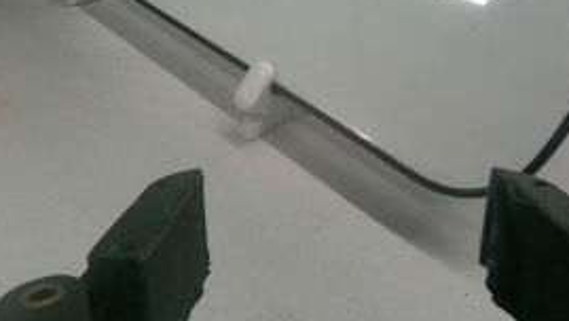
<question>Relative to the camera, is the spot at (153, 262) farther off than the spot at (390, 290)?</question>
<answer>Nope</answer>
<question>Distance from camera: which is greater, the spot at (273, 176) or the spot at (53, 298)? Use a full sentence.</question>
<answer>Of the spot at (273, 176) and the spot at (53, 298), the one sitting further away is the spot at (273, 176).</answer>
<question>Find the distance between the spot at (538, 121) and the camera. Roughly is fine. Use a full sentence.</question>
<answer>Relative to the camera, the spot at (538, 121) sits at a depth of 6 inches.</answer>
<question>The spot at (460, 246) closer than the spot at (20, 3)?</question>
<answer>Yep</answer>
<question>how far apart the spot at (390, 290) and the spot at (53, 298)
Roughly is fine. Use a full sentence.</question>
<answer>From the spot at (390, 290) to the spot at (53, 298) it is 5 inches.</answer>
